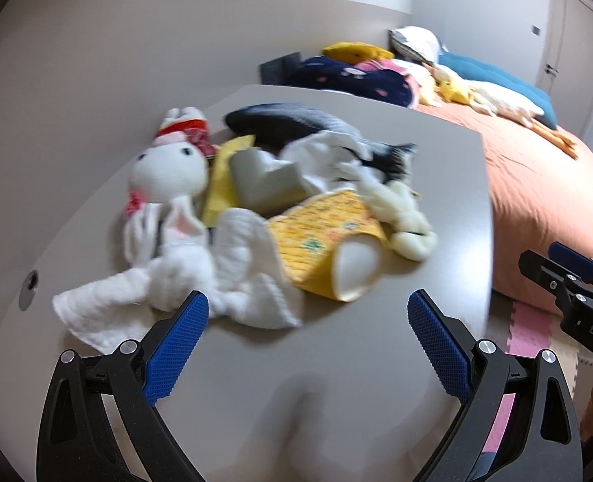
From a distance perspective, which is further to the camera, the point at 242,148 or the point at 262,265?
the point at 242,148

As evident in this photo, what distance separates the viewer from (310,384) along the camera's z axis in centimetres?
14.1

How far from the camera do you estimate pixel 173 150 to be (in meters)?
0.199

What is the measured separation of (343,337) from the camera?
6.24 inches

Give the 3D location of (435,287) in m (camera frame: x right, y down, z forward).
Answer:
(0.107, 0.037, 0.172)

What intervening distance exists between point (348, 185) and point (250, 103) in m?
0.294

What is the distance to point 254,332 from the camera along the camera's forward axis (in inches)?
6.50

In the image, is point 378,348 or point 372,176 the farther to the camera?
point 372,176

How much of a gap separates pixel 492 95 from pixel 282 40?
1.311m

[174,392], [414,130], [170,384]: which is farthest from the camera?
[414,130]

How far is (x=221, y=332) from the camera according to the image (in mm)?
166

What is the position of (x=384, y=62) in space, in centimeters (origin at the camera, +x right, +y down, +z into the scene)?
(28.4, -58.7, 64.2)

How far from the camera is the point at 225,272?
0.525 feet

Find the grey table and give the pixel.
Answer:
(389, 256)

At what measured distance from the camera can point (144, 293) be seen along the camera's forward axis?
153 millimetres

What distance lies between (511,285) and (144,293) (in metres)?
1.181

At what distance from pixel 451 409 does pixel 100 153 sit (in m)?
0.491

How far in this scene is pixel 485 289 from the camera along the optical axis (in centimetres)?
16.4
